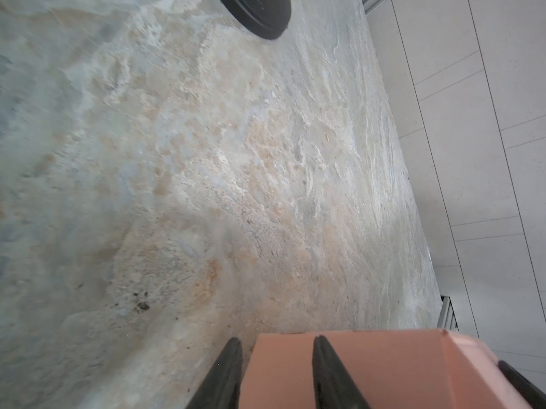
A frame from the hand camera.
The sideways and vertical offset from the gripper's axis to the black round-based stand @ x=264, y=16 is 1 cm left and 15 cm up.
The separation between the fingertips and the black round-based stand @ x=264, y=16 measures 27 cm.
